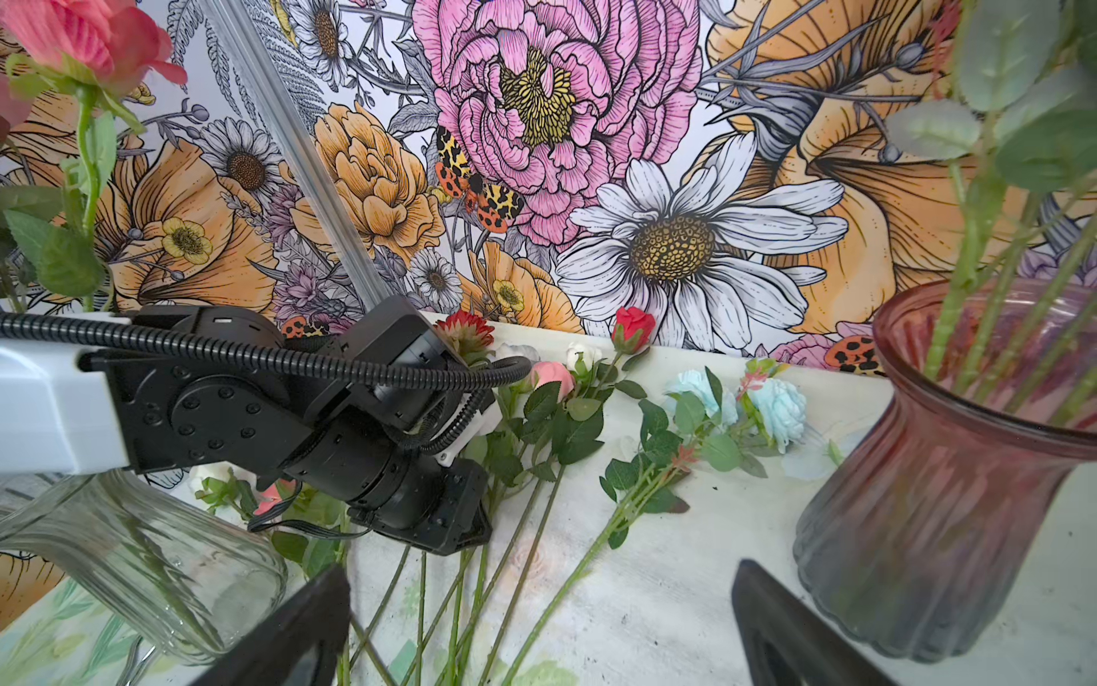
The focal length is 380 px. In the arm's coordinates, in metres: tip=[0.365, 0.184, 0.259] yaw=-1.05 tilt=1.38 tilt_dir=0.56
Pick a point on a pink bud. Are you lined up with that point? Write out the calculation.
Pink bud: at (552, 375)
Going straight down, the gripper lands: below the image
Gap right in the image ≈ -0.035 m
Gap up in the image ≈ 0.320 m
Image right, in the arm's axes = (cos(yaw), sin(yaw)) = (cos(-1.05), sin(-1.05)) = (0.498, -0.867)
Image up, in the arm's axes = (-sin(yaw), cos(yaw)) = (0.867, 0.498)
Move = gap right × image right + gap up × image up = -0.035 × (0.498, -0.867) + 0.320 × (0.867, 0.498) = (0.260, 0.190) m
New position = tip + move = (0.365, 0.184) + (0.260, 0.190) = (0.625, 0.374) m
Length of the move = √(0.260² + 0.190²) = 0.322 m
Lined up (within 0.02 m)? 0.322 ≥ 0.02, so no
